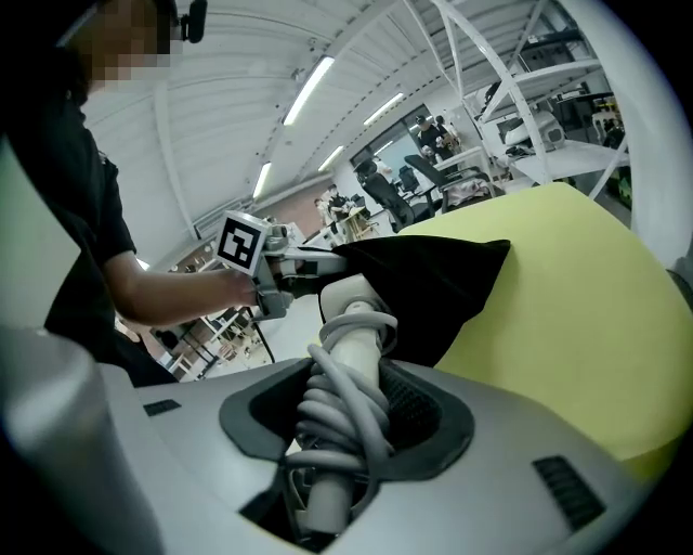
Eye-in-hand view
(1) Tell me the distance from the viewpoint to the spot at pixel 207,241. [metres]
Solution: 3.16 m
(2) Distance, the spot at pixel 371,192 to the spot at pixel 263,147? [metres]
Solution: 2.82 m
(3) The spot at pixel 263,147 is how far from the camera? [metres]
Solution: 2.58 m
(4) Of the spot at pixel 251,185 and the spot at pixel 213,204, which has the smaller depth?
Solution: the spot at pixel 213,204
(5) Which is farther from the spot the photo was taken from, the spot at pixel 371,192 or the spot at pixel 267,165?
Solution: the spot at pixel 267,165
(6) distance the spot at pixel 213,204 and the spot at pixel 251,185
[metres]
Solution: 1.10 m
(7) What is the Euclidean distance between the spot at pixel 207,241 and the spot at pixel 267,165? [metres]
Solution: 2.27 m
